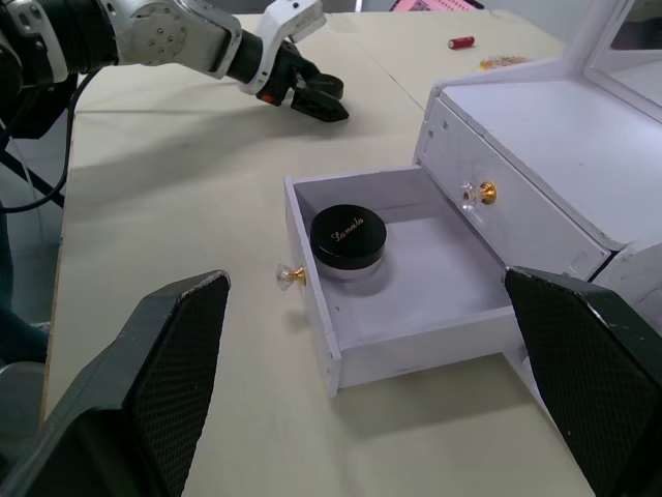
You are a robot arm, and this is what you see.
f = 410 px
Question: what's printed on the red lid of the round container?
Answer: lid is black, with gold script lettering

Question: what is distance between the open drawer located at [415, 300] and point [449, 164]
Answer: About 3.8 inches apart.

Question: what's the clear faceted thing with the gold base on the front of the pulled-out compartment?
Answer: It's a drawer knob.

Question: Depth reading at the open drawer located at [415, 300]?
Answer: It's about 11.2 inches away.

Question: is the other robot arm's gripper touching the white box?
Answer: No, it's off to the upper left, over the table.

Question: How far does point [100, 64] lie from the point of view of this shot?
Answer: 12.9 inches from the camera.

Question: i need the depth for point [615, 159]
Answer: Estimated at 9.0 inches.

